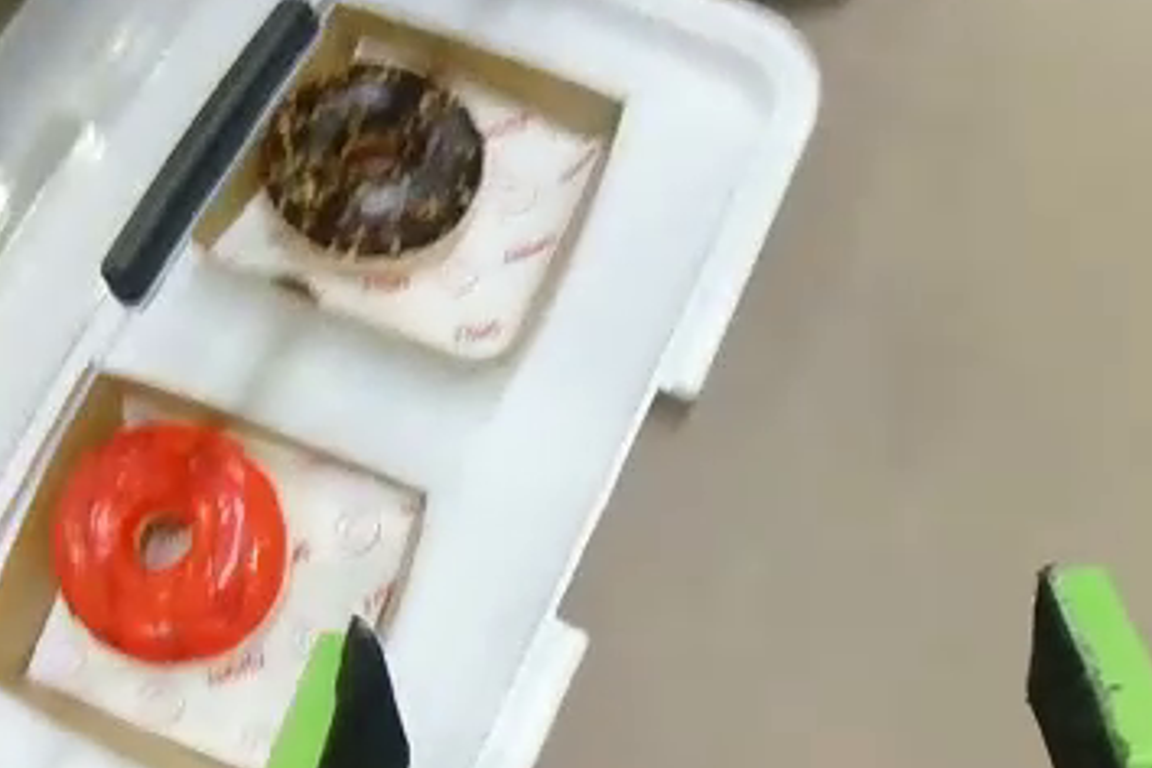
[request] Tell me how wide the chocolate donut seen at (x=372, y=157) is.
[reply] roughly 91 mm
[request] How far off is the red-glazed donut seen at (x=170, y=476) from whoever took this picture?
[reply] Depth: 411 mm.
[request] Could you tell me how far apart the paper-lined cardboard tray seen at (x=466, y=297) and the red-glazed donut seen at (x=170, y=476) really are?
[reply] About 140 mm apart.
